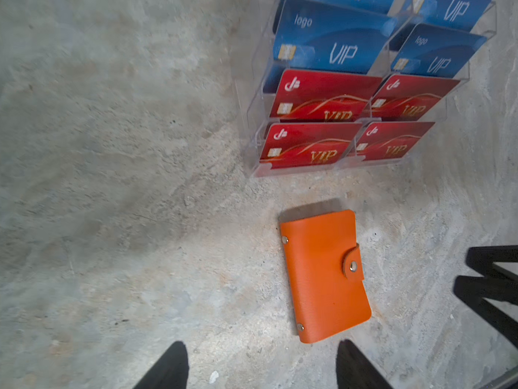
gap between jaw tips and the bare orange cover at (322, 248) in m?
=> Something like 0.150 m.
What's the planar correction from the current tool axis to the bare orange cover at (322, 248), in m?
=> It's 0.059 m to the right and 0.045 m down.
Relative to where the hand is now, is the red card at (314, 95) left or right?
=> Right for the red card at (314, 95).
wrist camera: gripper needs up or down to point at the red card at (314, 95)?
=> Up, as the camera sees it.
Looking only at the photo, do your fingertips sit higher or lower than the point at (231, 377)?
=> In the photo, the fingertips appear higher than the point at (231, 377).
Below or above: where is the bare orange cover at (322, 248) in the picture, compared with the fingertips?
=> The bare orange cover at (322, 248) appears above the fingertips in the picture.
